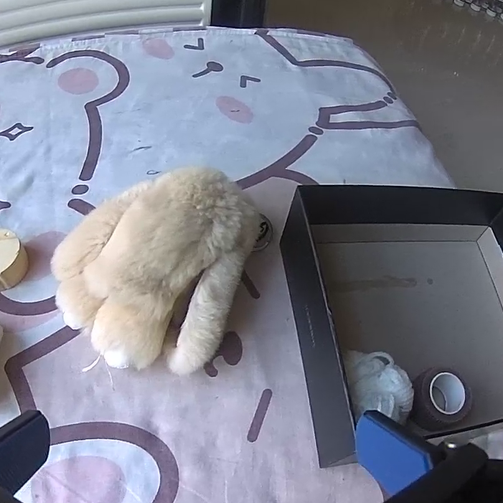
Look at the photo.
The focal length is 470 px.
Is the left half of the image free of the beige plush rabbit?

No

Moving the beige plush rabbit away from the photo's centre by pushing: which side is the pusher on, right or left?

Right

